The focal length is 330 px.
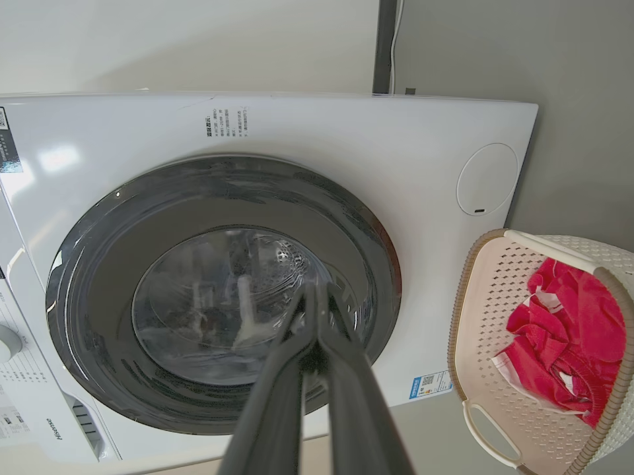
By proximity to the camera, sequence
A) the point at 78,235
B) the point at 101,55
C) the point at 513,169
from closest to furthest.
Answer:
the point at 78,235 < the point at 513,169 < the point at 101,55

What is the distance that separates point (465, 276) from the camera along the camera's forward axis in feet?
1.616

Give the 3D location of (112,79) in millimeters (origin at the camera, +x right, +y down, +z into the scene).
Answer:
(-491, -379, 796)

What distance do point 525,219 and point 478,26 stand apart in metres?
0.358

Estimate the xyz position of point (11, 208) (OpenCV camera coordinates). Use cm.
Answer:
(-36.7, -3.6, 38.2)

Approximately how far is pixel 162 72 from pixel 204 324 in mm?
655

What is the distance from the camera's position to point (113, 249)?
0.390 metres

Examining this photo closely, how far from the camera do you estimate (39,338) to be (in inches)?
17.78

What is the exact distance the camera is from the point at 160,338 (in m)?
0.479

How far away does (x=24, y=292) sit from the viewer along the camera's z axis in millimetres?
422

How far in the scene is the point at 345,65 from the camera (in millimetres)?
897

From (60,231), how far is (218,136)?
0.233 meters

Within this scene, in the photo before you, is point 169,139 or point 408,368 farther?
point 408,368

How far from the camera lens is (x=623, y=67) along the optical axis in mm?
384

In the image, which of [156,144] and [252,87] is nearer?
[156,144]

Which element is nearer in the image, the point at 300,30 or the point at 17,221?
the point at 17,221

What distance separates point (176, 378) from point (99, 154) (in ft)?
1.147

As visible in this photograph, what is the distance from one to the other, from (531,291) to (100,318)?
0.625 meters

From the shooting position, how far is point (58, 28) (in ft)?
2.384

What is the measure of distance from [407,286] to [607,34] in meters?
0.415

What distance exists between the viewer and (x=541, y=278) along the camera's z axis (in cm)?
47.6

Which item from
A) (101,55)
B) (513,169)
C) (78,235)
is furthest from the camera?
(101,55)

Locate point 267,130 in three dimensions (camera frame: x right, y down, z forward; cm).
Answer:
(-6.0, -12.9, 40.6)
